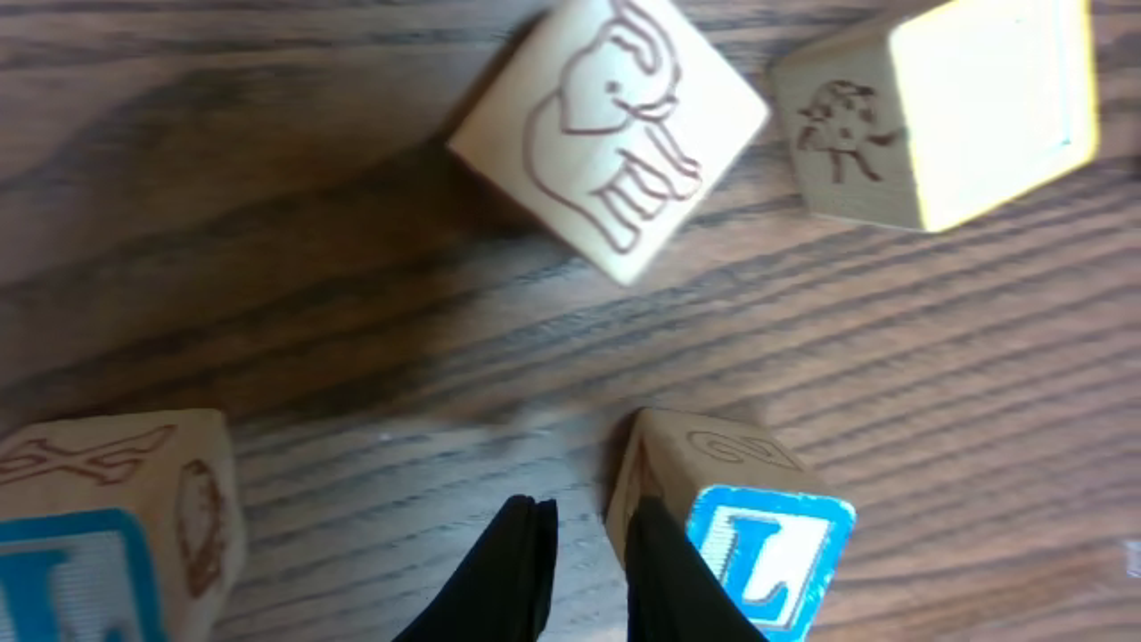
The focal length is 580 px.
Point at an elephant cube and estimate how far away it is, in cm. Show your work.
Location: (607, 115)
Opposite edges: (521, 45), (704, 195)
Apparent size = √((704 - 521)² + (195 - 45)²) = 237 px
True size ≈ 3.0 cm
Depth = focal length × true size / apparent size = 580 × 3.0 / 237 = 7.3 cm
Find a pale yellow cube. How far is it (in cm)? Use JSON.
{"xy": [945, 107], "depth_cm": 8.2}
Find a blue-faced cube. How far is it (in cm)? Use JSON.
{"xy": [107, 523], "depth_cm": 7.2}
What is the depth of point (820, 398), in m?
0.128
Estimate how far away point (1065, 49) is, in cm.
8.1
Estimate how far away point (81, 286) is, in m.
0.091
